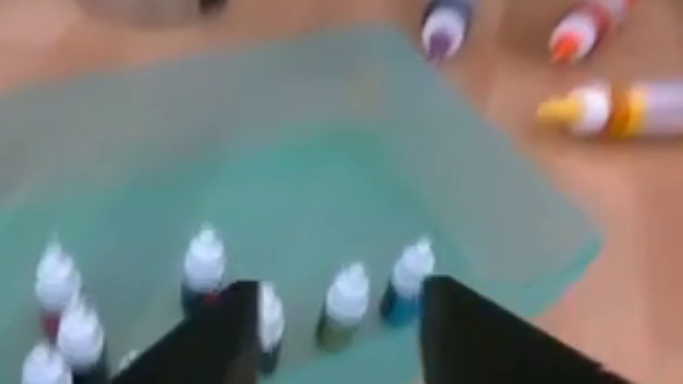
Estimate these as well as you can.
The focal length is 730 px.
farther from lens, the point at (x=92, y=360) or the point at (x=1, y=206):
the point at (x=1, y=206)
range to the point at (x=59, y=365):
0.25m
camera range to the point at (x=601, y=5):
0.53m
